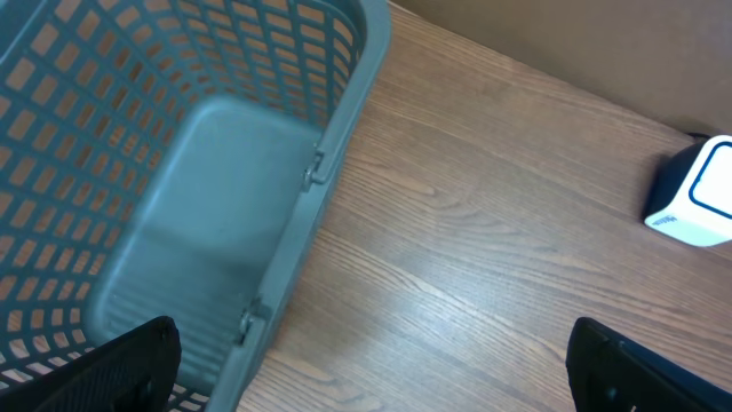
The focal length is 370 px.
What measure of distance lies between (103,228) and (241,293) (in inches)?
7.20

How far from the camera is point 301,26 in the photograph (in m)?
0.329

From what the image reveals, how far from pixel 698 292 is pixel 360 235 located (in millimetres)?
468

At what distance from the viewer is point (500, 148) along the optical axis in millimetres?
549

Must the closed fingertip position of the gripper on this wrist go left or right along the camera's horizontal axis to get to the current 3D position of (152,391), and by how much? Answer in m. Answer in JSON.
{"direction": "left", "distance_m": 0.048}

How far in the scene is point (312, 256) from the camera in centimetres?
50.7

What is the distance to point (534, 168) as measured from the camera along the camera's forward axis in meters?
0.542

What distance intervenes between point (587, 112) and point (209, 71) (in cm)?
54.9

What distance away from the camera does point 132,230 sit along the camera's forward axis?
1.600 feet

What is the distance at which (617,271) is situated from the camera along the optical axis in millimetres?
507

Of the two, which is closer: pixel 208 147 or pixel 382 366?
pixel 382 366

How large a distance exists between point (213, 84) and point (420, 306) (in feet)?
1.352

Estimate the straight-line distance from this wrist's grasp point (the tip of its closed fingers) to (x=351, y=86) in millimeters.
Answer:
175

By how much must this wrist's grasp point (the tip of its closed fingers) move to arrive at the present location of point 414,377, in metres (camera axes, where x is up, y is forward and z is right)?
(-0.182, 0.377, 0.060)

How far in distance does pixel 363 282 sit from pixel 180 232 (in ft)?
0.833

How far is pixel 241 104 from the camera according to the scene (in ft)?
1.747

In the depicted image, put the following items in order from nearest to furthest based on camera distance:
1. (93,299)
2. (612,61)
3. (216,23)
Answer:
(216,23)
(93,299)
(612,61)

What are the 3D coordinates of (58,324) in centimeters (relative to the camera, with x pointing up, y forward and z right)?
(-13.2, 41.6, -35.1)

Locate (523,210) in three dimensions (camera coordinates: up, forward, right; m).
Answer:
(-0.003, 0.527, 0.221)

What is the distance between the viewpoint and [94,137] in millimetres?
380

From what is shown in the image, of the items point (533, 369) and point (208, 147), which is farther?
point (208, 147)

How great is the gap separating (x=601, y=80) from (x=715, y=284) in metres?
0.325

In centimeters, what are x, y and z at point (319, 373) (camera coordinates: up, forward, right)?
(-21.2, 47.3, -6.2)

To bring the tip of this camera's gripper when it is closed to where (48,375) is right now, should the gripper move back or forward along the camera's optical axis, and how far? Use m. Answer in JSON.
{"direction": "back", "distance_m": 0.032}

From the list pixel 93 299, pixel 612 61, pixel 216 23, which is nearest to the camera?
pixel 216 23

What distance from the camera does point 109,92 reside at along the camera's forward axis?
37.2 centimetres
